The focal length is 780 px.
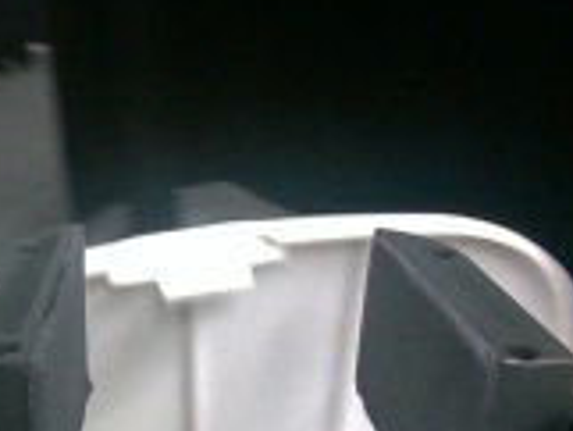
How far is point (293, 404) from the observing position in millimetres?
162

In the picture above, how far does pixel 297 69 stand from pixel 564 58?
1.513 feet

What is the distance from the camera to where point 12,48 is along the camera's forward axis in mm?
2402

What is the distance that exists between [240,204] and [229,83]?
25.7 centimetres

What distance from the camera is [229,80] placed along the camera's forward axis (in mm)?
1562

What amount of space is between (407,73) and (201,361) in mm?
1243

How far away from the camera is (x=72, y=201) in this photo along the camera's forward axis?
156.5 cm

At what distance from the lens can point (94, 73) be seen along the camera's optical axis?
141.7 centimetres

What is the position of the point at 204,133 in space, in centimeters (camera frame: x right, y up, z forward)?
(-18.0, 17.4, 167.0)

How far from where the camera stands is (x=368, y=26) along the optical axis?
4.403 ft

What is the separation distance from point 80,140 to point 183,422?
4.592ft

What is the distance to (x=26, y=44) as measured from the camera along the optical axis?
96.39 inches

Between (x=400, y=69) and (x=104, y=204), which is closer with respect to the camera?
(x=400, y=69)

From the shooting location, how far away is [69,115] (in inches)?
56.99

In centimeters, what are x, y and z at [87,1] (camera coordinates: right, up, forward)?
(-35.0, 37.3, 133.8)

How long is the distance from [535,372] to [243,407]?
8.9 cm

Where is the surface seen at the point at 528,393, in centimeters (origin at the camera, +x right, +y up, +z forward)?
(2.3, -1.7, 7.9)

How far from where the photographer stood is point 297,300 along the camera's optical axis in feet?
0.478

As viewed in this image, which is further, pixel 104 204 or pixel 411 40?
pixel 104 204

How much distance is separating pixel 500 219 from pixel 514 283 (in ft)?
4.105
